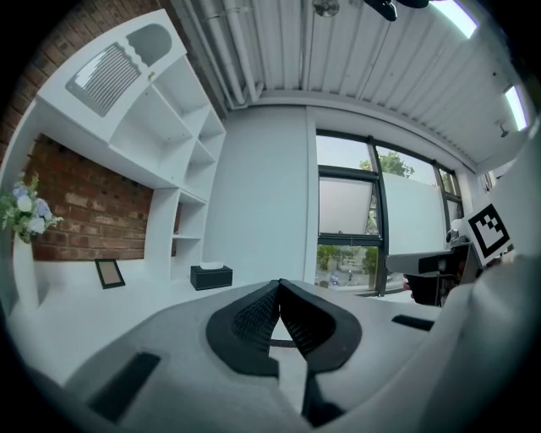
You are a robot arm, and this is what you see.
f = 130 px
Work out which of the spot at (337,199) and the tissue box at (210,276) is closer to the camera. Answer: tissue box at (210,276)
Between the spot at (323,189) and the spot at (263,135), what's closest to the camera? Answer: spot at (263,135)
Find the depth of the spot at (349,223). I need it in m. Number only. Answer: 1.45
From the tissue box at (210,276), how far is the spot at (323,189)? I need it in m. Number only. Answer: 1.50
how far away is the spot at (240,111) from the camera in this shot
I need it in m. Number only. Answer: 1.43
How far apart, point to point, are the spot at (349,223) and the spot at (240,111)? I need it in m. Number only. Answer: 2.07
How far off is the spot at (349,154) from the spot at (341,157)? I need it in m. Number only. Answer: 0.16
